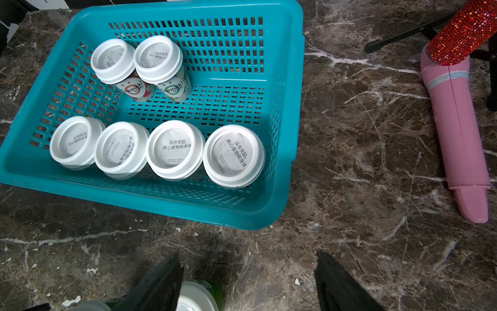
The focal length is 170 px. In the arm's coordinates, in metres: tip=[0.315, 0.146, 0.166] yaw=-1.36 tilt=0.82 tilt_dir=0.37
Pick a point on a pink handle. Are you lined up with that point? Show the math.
Pink handle: at (444, 79)
Where the gripper would land if lowered vertically: (265, 239)
Offset right in the picture ≈ 0.248 m
Offset up in the picture ≈ 0.192 m
Picture right, in the arm's axes = (cos(yaw), sin(yaw)) = (cos(-1.36), sin(-1.36)) = (0.209, -0.978)
Picture up, in the arm's axes = (-sin(yaw), cos(yaw)) = (0.978, 0.209)
Move = offset right × picture right + offset up × picture up = 0.248 × (0.209, -0.978) + 0.192 × (0.978, 0.209) = (0.240, -0.202) m
Target = tip + move = (0.315, 0.146) + (0.240, -0.202) = (0.555, -0.056) m
Length of the move = √(0.240² + (-0.202)²) = 0.314 m
Lined up (within 0.02 m)? 0.314 ≥ 0.02, so no
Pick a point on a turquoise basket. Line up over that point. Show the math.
Turquoise basket: at (239, 40)
Where the gripper would land if lowered vertically: (265, 239)
Offset right in the picture ≈ -0.027 m
Offset up in the picture ≈ 0.264 m
Picture right, in the arm's axes = (cos(yaw), sin(yaw)) = (cos(-1.36), sin(-1.36)) = (0.209, -0.978)
Picture up, in the arm's axes = (-sin(yaw), cos(yaw)) = (0.978, 0.209)
Move = offset right × picture right + offset up × picture up = -0.027 × (0.209, -0.978) + 0.264 × (0.978, 0.209) = (0.253, 0.082) m
Target = tip + move = (0.315, 0.146) + (0.253, 0.082) = (0.568, 0.228) m
Length of the move = √(0.253² + 0.082²) = 0.266 m
Lined up before the move (within 0.02 m)? 0.266 ≥ 0.02, so no
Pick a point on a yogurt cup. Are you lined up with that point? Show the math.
Yogurt cup: at (112, 66)
Where the gripper would land if lowered vertically: (265, 239)
Offset right in the picture ≈ -0.212 m
Offset up in the picture ≈ 0.222 m
Picture right, in the arm's axes = (cos(yaw), sin(yaw)) = (cos(-1.36), sin(-1.36)) = (0.209, -0.978)
Picture up, in the arm's axes = (-sin(yaw), cos(yaw)) = (0.978, 0.209)
Move = offset right × picture right + offset up × picture up = -0.212 × (0.209, -0.978) + 0.222 × (0.978, 0.209) = (0.173, 0.254) m
Target = tip + move = (0.315, 0.146) + (0.173, 0.254) = (0.488, 0.400) m
Length of the move = √(0.173² + 0.254²) = 0.307 m
Lined up (within 0.02 m)? 0.307 ≥ 0.02, so no
